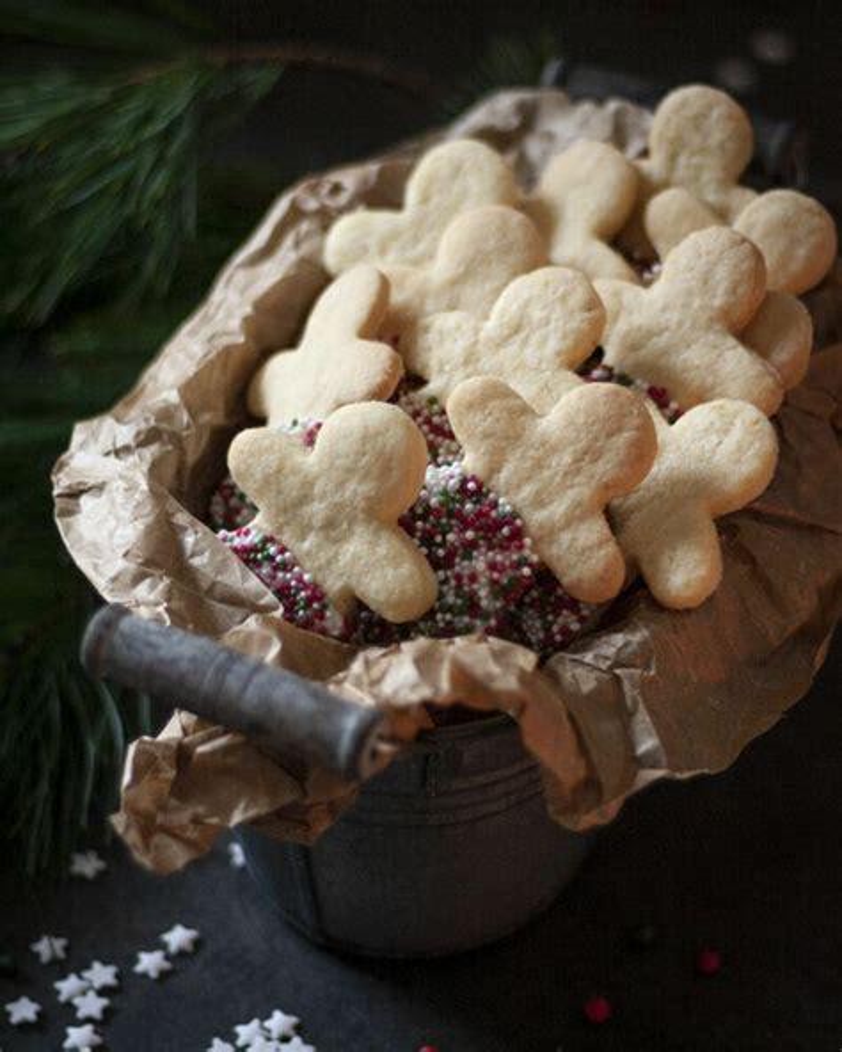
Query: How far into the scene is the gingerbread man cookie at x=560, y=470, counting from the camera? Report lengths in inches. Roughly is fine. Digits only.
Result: 26
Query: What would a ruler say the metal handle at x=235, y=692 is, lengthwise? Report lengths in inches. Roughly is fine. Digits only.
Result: 3
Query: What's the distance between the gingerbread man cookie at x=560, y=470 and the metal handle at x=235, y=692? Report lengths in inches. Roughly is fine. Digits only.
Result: 5
